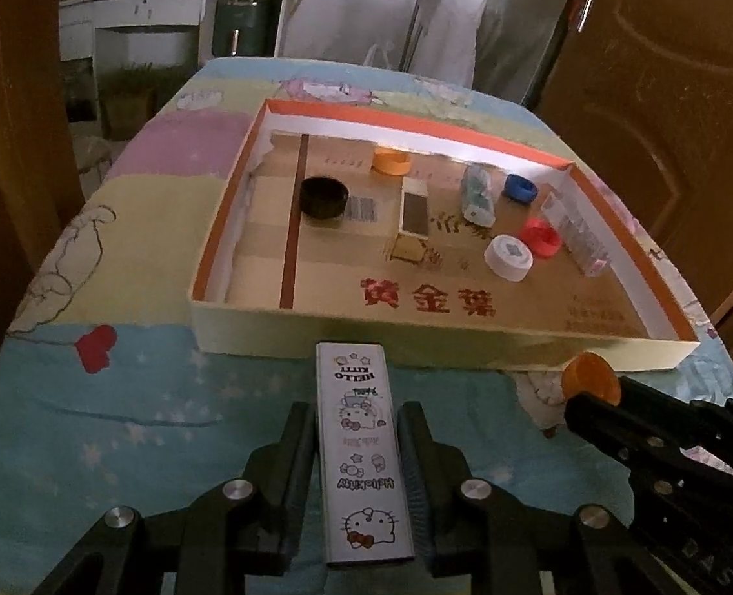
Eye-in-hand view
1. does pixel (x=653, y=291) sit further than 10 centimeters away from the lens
Yes
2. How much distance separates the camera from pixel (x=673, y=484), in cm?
8.3 centimeters
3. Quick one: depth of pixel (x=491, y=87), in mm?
1450 millimeters
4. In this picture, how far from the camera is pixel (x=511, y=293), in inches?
9.0 inches
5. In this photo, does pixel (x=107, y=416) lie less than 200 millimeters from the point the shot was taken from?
Yes
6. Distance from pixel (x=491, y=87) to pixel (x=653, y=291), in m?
1.530 meters
